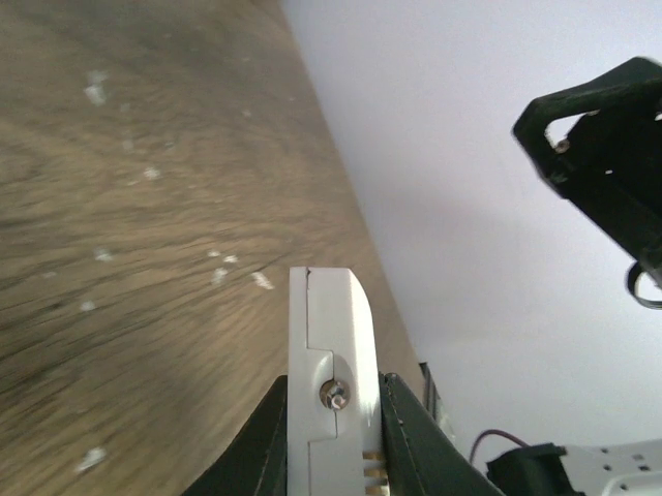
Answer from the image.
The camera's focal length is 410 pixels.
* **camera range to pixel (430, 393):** 699 mm
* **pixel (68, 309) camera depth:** 142 mm
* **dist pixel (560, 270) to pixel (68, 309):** 699 mm
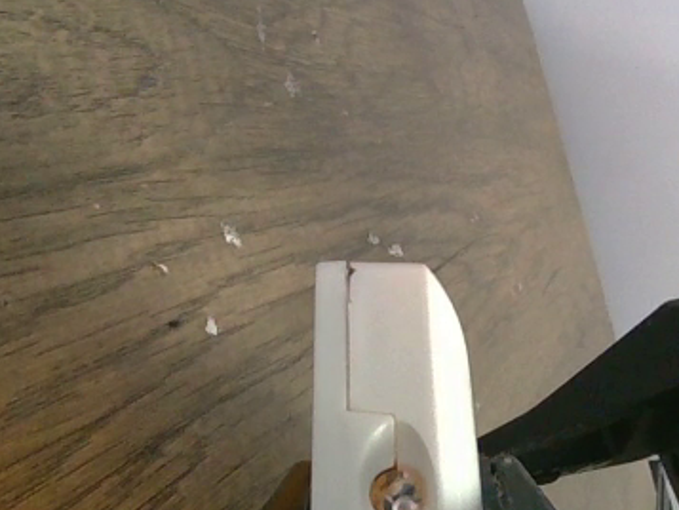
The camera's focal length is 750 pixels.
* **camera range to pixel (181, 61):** 170 mm
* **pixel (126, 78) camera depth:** 152 mm
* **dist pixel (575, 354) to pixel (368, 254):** 291 mm
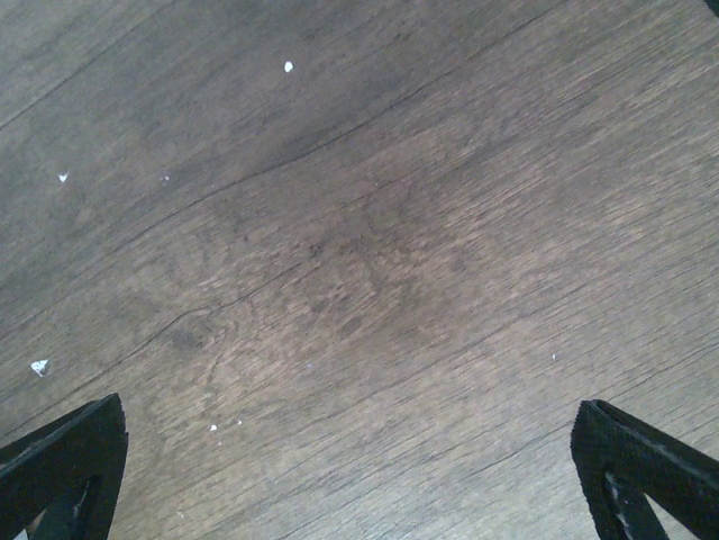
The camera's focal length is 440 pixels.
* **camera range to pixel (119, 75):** 198 mm
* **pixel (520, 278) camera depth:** 173 mm
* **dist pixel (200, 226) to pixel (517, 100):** 142 mm
